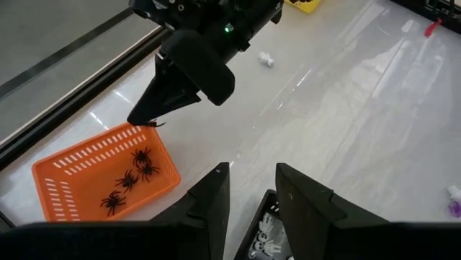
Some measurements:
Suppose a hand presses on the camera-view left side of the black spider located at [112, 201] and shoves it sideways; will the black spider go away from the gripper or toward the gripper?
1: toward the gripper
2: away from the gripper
1: toward the gripper
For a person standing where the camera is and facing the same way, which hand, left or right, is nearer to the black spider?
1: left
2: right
1: left
